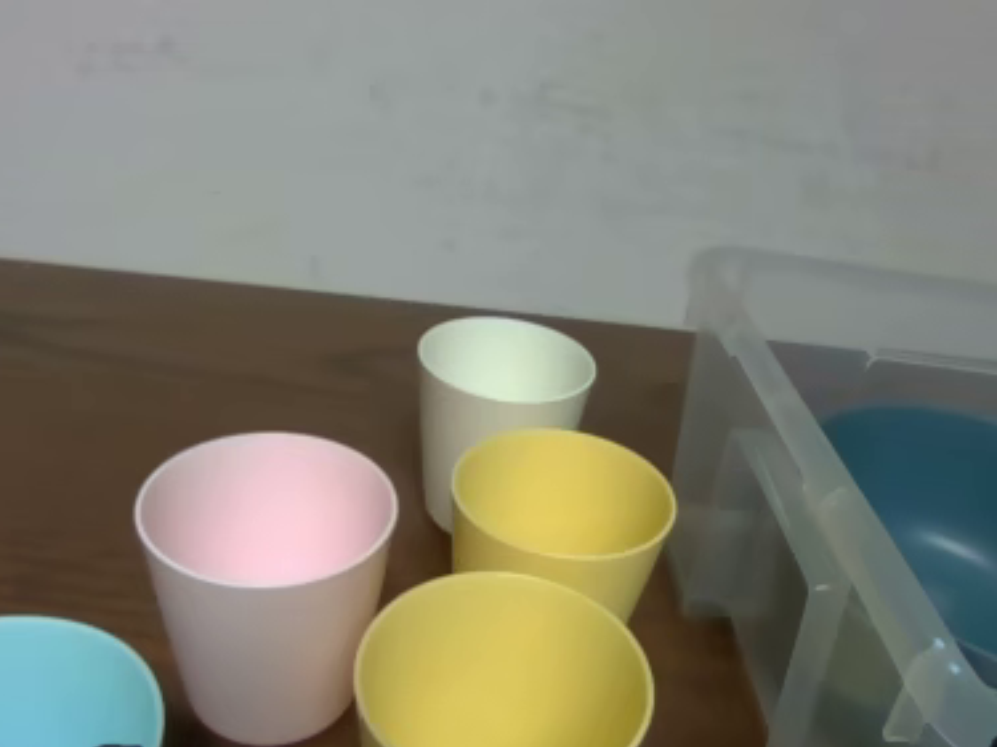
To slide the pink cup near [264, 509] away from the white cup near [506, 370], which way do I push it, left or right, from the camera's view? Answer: left
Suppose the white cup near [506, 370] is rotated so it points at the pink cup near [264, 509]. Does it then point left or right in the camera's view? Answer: left
